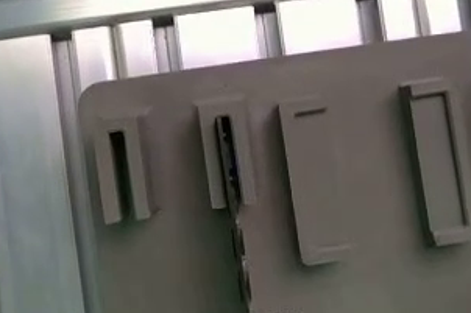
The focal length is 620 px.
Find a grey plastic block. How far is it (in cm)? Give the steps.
Position in the image: (432, 111)
Edges: (428, 79), (454, 244)
Size in the image = sqrt((454 - 428)^2 + (244 - 79)^2) = 167 px
True size ≈ 5.9 cm
Distance from the camera = focal length * true size / size in the image = 620 * 5.9 / 167 = 21.9 cm
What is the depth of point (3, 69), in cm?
23.6
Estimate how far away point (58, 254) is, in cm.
23.2
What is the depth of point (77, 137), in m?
0.235
